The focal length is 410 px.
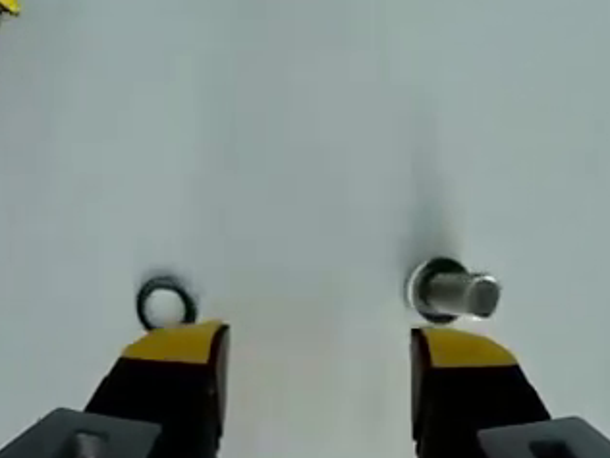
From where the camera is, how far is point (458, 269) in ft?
0.674

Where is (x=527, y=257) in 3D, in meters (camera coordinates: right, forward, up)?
(0.130, 0.216, -0.022)

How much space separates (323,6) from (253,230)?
145mm

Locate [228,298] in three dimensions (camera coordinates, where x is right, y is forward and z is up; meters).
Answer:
(-0.040, 0.213, -0.038)

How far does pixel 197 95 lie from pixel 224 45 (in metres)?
0.036

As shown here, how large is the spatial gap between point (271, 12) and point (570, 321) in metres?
0.271

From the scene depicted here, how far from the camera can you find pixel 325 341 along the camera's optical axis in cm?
21.1

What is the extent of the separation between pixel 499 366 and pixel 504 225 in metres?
0.159

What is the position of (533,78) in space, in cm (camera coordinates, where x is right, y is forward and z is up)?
(15.3, 22.7, 9.3)

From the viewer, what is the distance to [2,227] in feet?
0.704

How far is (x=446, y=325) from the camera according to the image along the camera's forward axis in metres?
0.212

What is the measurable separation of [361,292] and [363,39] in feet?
0.488

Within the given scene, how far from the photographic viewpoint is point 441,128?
22.3cm

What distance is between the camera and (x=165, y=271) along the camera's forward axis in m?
0.214

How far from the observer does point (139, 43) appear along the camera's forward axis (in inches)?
8.91

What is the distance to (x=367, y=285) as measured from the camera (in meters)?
0.214

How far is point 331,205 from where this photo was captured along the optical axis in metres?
0.218

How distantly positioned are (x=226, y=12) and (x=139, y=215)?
0.448 feet
